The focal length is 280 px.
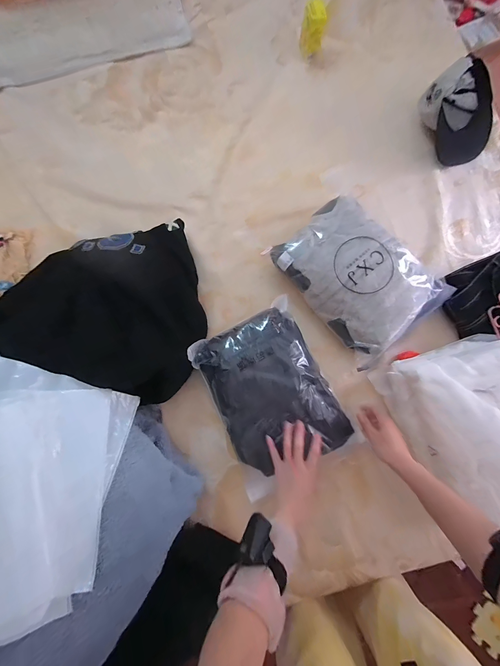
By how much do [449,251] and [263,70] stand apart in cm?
77.4

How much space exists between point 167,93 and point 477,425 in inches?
46.27

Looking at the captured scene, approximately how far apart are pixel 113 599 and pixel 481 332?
2.957ft

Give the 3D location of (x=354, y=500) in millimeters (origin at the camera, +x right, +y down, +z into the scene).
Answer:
(242, 390, 652)

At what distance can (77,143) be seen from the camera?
0.800m

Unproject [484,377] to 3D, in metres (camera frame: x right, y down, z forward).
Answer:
(0.448, 0.086, 0.536)

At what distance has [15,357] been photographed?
1.761 ft

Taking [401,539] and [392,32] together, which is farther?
[392,32]

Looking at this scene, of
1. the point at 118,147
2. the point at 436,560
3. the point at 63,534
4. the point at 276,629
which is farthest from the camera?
the point at 118,147

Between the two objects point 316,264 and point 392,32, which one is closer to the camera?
point 316,264

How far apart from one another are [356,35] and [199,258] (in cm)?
88.7

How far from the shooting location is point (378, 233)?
643 mm

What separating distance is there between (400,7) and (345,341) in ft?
3.514

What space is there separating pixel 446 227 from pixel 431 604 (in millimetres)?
1027

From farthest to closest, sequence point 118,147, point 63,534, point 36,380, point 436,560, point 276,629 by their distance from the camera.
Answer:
point 118,147 > point 436,560 > point 36,380 > point 63,534 > point 276,629

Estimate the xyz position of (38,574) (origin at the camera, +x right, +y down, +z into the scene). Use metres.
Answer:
(-0.314, 0.358, 0.417)

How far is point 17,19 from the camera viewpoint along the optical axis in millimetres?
843

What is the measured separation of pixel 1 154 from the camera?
31.02 inches

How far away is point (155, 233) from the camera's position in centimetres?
67.7

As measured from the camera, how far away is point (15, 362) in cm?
53.0

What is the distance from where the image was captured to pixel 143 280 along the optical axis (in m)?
0.620

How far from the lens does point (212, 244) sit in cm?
76.3

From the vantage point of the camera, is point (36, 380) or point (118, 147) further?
point (118, 147)
